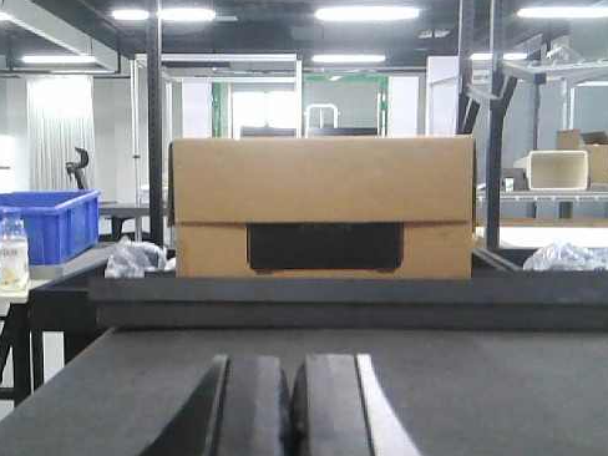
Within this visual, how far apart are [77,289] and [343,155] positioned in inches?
29.54

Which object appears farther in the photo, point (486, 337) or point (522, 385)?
point (486, 337)

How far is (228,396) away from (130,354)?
31.27 inches

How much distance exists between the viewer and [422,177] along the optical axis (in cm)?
94.3

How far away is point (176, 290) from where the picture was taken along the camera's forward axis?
0.935m

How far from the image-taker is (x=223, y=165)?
3.061 ft

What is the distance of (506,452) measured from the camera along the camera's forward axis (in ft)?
1.837

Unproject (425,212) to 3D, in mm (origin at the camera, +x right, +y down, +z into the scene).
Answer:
(184, -24, 951)

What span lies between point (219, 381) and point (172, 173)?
0.870 m

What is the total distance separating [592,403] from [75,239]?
4.615 ft

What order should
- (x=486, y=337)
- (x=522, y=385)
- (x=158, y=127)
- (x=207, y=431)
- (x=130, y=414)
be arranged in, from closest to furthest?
(x=207, y=431) → (x=130, y=414) → (x=522, y=385) → (x=486, y=337) → (x=158, y=127)

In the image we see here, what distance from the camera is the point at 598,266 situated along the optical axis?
1.572m

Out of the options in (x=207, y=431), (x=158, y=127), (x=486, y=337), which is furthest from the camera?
(x=158, y=127)

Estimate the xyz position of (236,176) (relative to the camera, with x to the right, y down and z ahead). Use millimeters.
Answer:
(-103, -78, 935)

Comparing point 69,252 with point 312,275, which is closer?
point 312,275

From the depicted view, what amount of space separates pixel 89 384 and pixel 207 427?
0.709m

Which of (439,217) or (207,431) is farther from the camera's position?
(439,217)

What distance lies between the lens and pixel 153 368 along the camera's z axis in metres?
0.785

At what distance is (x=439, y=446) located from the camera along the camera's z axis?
0.570 meters

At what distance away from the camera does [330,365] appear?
105 millimetres

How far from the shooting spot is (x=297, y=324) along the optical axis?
3.091 feet

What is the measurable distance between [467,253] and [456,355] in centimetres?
20.3

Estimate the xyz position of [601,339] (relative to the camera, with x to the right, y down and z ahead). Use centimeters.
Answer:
(41.8, 15.7, 90.1)
